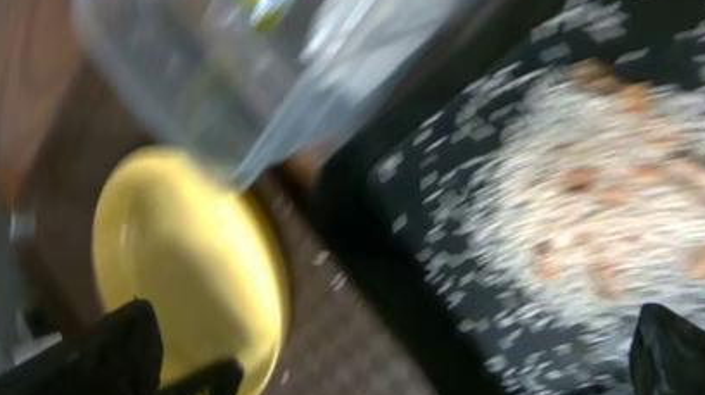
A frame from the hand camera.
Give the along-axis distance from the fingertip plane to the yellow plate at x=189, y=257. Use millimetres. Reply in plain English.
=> Only counting the approach direction, the yellow plate at x=189, y=257 is forward of the fingertip plane by 254mm.
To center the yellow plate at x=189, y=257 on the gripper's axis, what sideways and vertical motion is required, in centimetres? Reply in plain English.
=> To line the gripper up with the yellow plate at x=189, y=257 in its own frame, it should move 14.3cm to the left and 16.5cm down.
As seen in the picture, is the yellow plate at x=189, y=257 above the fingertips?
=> Yes.
